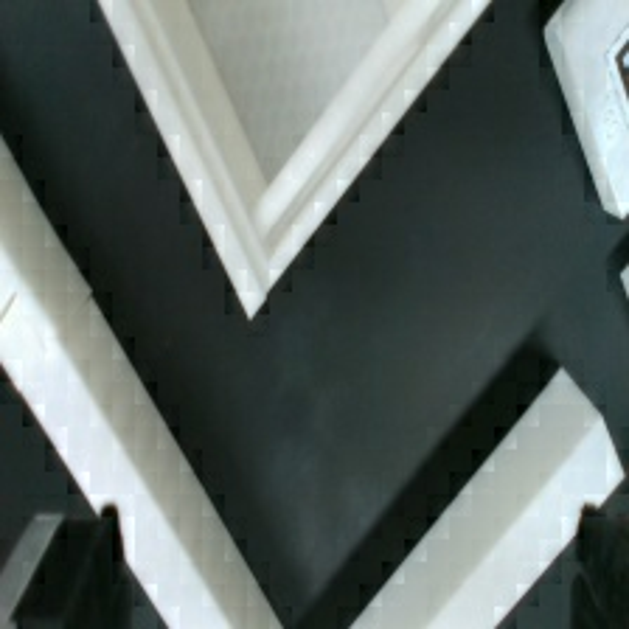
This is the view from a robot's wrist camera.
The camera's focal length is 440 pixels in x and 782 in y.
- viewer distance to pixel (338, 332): 8 in
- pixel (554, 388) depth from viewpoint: 8 in
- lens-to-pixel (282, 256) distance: 5 in
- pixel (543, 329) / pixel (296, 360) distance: 4 in
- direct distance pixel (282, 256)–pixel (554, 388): 6 in
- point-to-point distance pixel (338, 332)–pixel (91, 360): 4 in
